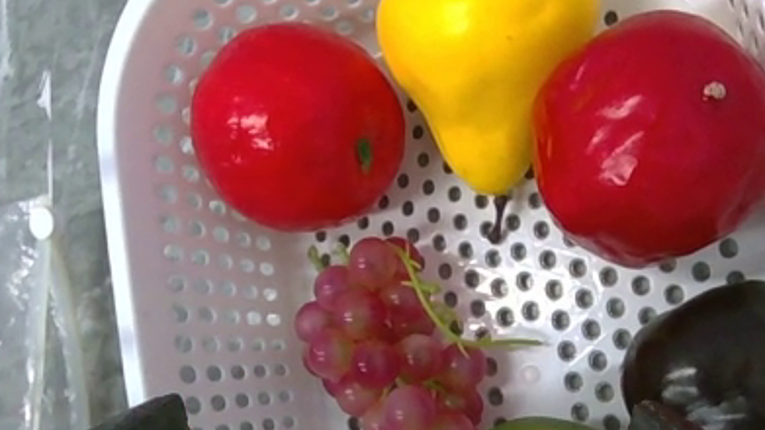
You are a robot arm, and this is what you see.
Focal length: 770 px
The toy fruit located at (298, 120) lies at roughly 26.4 cm from the camera.
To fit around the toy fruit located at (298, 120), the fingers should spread 7.8 cm.
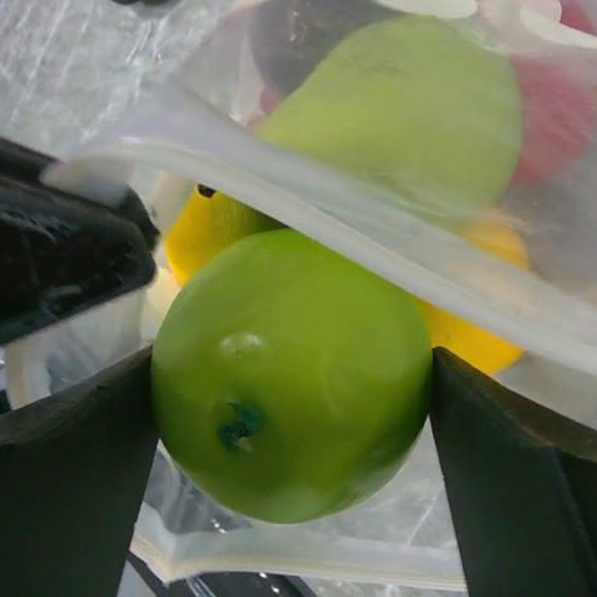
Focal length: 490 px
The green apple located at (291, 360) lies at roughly 10.4 cm from the camera.
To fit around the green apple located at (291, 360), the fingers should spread 6.7 cm.
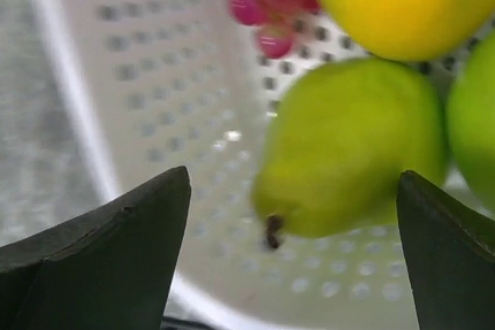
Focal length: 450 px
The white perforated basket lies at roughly 19.0 cm from the camera.
